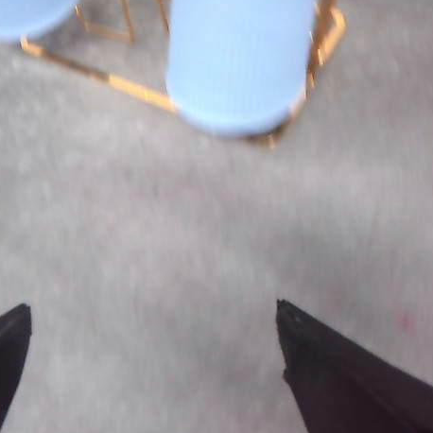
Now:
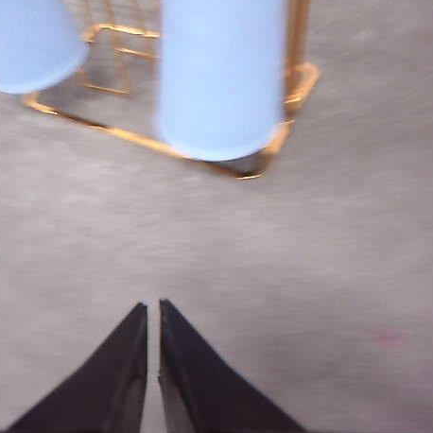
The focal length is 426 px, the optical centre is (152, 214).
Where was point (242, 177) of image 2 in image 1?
[256, 142]
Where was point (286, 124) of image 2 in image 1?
[307, 80]
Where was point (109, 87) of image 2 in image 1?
[110, 27]
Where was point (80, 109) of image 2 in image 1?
[78, 54]
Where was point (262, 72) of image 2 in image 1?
[292, 33]
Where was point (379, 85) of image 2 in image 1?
[410, 38]
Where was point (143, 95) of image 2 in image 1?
[148, 41]
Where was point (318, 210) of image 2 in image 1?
[335, 181]
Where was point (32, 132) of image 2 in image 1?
[28, 80]
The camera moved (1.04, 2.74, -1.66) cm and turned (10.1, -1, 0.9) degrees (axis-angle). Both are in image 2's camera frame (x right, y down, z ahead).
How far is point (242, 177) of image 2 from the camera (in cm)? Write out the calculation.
Match in image 1: (256, 142)
Lens distortion: small
Corrected for the turn = (256, 142) rotated by (-10.1, 1, -0.9) degrees = (262, 216)
Shift in y = 216 − 177 = 39 px
Pixels from centre = 216 − 214 = 2 px
Depth = (focal length × move down − pixels from centre × move ahead) / shift = (426 × 2.74 − 2 × (-1.66)) / 39 = (1167.24 − (-3.32)) / 39 = 1170.56 / 39 = 30.0 cm
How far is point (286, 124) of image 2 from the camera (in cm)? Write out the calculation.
Match in image 1: (307, 80)
Lens distortion: small
Corrected for the turn = (307, 80) rotated by (-10.1, 1, -0.9) degrees = (308, 156)
Shift in y = 156 − 124 = 32 px
Pixels from centre = 156 − 214 = -58 px
Depth = (focal length × move down − pixels from centre × move ahead) / shift = (426 × 2.74 − (-58) × (-1.66)) / 32 = (1167.24 − 96.28) / 32 = 1070.96 / 32 = 33.5 cm
